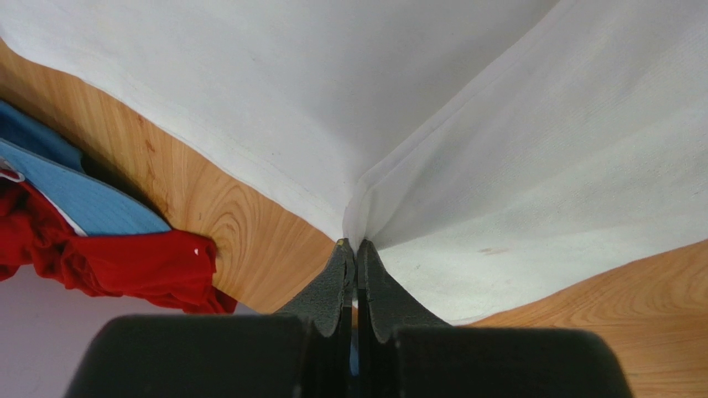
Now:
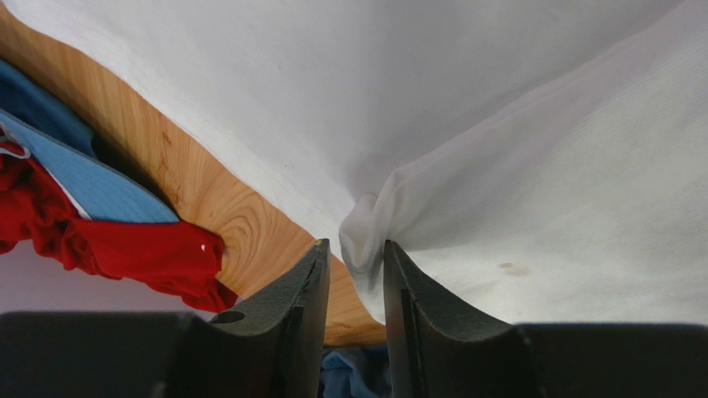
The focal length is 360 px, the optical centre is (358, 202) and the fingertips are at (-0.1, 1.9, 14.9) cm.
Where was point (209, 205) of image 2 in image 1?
[197, 208]
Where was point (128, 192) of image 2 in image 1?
[120, 205]
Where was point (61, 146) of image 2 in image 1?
[53, 164]
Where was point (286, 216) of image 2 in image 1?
[277, 204]
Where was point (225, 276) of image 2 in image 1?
[222, 281]
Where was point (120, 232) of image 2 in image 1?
[117, 246]
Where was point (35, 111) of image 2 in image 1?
[25, 139]
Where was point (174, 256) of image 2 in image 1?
[170, 265]
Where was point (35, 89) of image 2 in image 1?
[24, 119]
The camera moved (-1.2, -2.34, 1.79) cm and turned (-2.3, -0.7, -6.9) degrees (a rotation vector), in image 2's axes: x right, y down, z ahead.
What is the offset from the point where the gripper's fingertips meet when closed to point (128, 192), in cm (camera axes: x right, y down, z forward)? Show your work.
In image 1: (120, 205)
Lens distortion: small
With the camera's turn undone = (120, 205) rotated by (2.3, 0.7, 6.9) degrees = (128, 162)
Parallax in y = 162 - 192 = -30 px
Pixels from centre = 162 - 202 = -40 px
Depth = (focal length * move down - pixels from centre * move ahead) / parallax = (360 * (-2.34) - (-40) * 1.79) / (-30) = (-842.4 - (-71.6)) / (-30) = -770.8 / (-30) = 25.7 cm
Right of the camera: about -16.6 cm
Down from the camera: about -0.7 cm
From the fingertips = (right, down, depth) - fingertips = (-16.6, -0.7, 25.7) - (-0.1, 1.9, 14.9) = (-16.5, -2.6, 10.8) cm
Between the fingers? no
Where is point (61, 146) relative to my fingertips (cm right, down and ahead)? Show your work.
In image 1: (53, 164)
Lens distortion: small
With the camera's turn undone = (53, 164) rotated by (2.3, 0.7, 6.9) degrees = (66, 114)
Parallax in y = 114 - 146 = -32 px
Pixels from centre = 114 - 202 = -88 px
Depth = (focal length * move down - pixels from centre * move ahead) / parallax = (360 * (-2.34) - (-88) * 1.79) / (-32) = (-842.4 - (-157.52)) / (-32) = -684.88 / (-32) = 21.4 cm
Right of the camera: about -17.9 cm
Down from the camera: about -3.4 cm
From the fingertips = (right, down, depth) - fingertips = (-17.9, -3.4, 21.4) - (-0.1, 1.9, 14.9) = (-17.8, -5.3, 6.5) cm
Between the fingers? no
